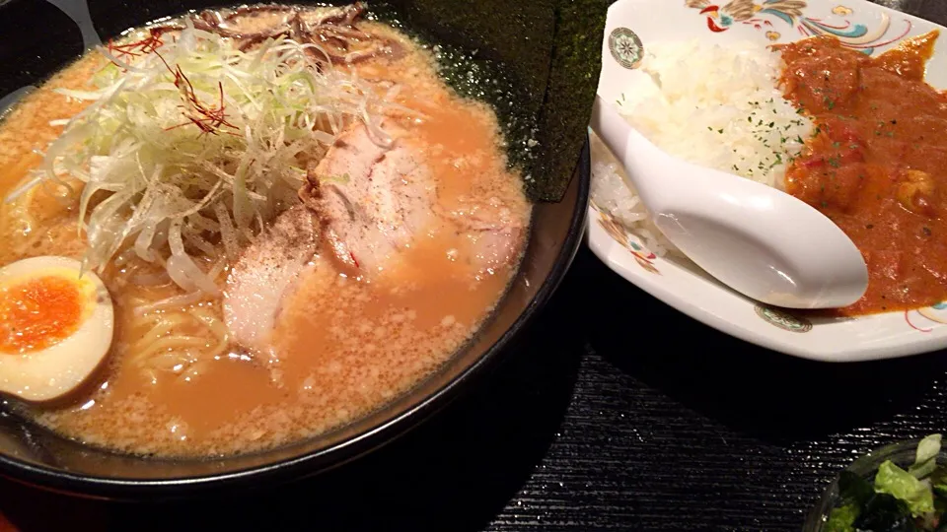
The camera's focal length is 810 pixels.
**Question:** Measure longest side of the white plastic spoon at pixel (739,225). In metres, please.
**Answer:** It's 0.124 m long.

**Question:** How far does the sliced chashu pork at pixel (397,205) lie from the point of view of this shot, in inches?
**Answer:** Maybe 12.8 in.

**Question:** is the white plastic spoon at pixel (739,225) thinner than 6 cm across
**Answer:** Yes.

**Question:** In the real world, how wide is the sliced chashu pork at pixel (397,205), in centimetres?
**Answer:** I'd estimate 5.2 cm.

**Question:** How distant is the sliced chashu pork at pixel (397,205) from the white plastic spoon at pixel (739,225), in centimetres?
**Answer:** About 13.4 cm.

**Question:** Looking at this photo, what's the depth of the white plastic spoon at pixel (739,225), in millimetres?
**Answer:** 313 mm.

